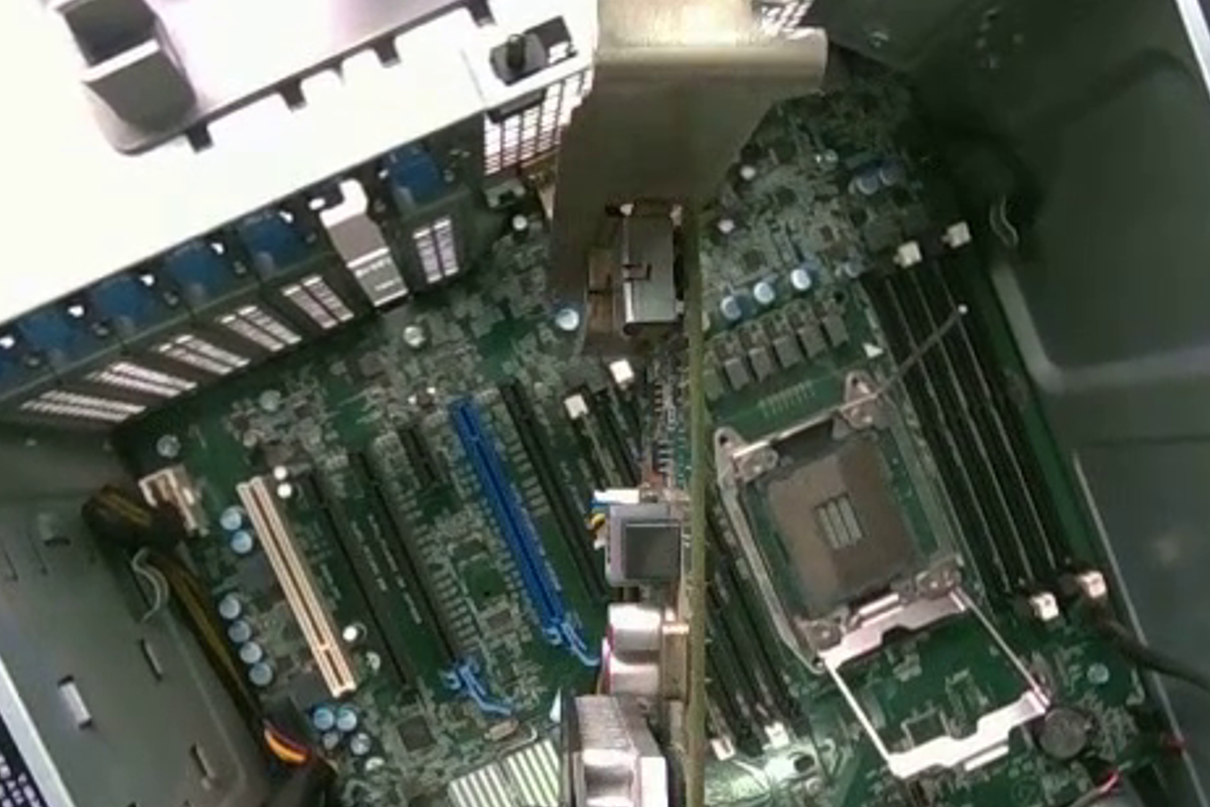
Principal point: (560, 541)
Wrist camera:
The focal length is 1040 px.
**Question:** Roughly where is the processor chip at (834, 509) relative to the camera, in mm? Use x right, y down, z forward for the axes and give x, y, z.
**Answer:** [106, -13, 400]

